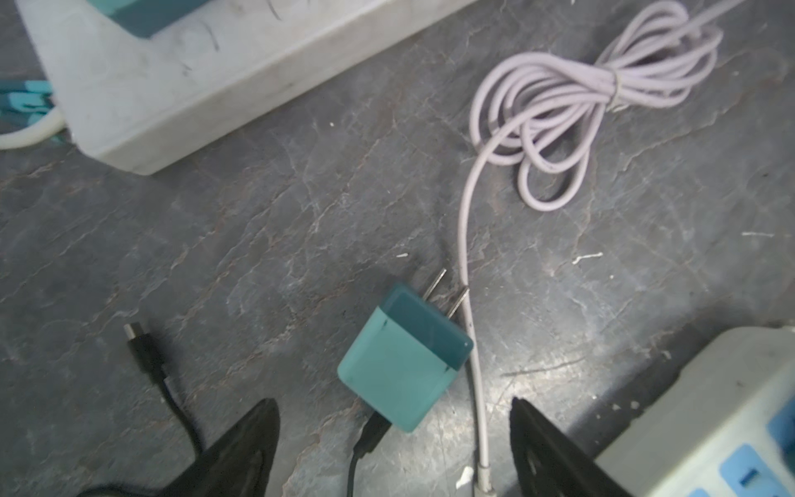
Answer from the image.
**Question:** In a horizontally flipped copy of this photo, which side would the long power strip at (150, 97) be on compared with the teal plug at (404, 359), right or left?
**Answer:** Right.

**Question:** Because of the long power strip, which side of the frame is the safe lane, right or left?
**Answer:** Right.

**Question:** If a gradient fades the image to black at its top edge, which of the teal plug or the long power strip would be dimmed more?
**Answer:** The long power strip.

